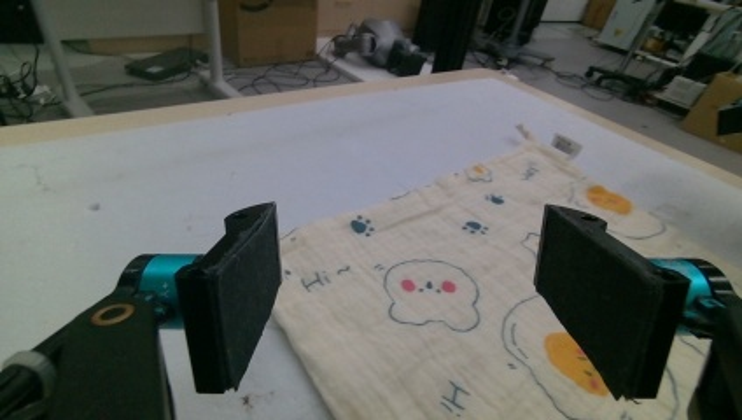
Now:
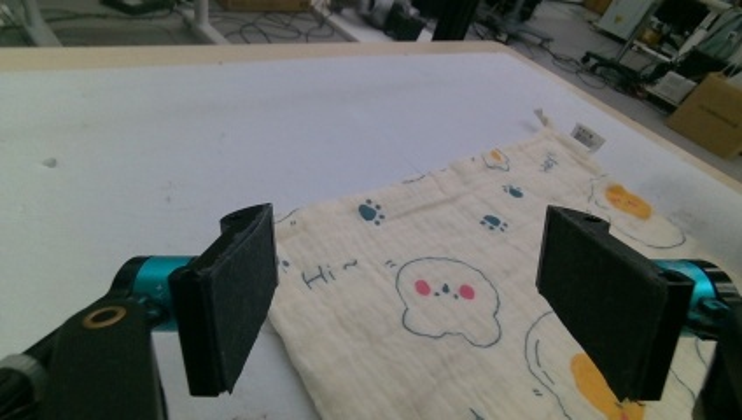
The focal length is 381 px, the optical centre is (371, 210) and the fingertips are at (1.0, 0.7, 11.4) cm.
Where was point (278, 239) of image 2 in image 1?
[281, 252]
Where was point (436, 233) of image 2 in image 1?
[421, 239]
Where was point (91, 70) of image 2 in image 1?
[123, 132]
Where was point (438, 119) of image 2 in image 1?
[425, 143]
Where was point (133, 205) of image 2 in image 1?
[161, 235]
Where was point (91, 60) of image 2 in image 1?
[123, 123]
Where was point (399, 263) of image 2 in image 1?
[387, 266]
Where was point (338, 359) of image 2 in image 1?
[333, 345]
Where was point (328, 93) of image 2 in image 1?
[325, 130]
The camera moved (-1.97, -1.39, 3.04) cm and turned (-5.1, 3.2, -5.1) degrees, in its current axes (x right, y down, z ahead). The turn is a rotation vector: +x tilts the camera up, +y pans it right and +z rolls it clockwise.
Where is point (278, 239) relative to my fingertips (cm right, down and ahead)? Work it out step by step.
Match in image 1: (281, 252)
Lens distortion: small
Without the rotation = (281, 252) rotated by (5.1, -3.2, 5.1) degrees = (257, 209)
Parallax in y = 209 − 239 = -30 px
Pixels from centre = 209 − 210 = -1 px
Depth = (focal length × move down − pixels from centre × move ahead) ÷ parallax = (381 × (-1.39) − (-1) × 3.04) ÷ (-30) = (-529.59 − (-3.04)) ÷ (-30) = -526.55 ÷ (-30) = 17.6 cm
Right of the camera = (x − centre x) × depth ÷ focal length = (278 − 371) × 17.6 ÷ 381 = -4.3 cm
Down from the camera = (y − centre y) × depth ÷ focal length = (239 − 210) × 17.6 ÷ 381 = 1.3 cm
From the fingertips = (right, down, depth) − fingertips = (-4.3, 1.3, 17.6) − (1.0, 0.7, 11.4) = (-5.3, 0.6, 6.2) cm
Between the fingers? no
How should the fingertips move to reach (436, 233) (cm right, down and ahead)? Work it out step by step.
Match in image 1: (421, 239)
Lens distortion: small
Without the rotation = (421, 239) rotated by (5.1, -3.2, 5.1) degrees = (398, 208)
Parallax in x = 398 − 436 = -38 px
Pixels from centre = 398 − 371 = 27 px
Depth = (focal length × move right − pixels from centre × move ahead) ÷ parallax = (381 × (-1.97) − 27 × 3.04) ÷ (-38) = (-750.57 − 82.08) ÷ (-38) = -832.65 ÷ (-38) = 21.9 cm
Right of the camera = (x − centre x) × depth ÷ focal length = (436 − 371) × 21.9 ÷ 381 = 3.7 cm
Down from the camera = (y − centre y) × depth ÷ focal length = (233 − 210) × 21.9 ÷ 381 = 1.3 cm
From the fingertips = (right, down, depth) − fingertips = (3.7, 1.3, 21.9) − (1.0, 0.7, 11.4) = (2.7, 0.6, 10.5) cm
Between the fingers? no
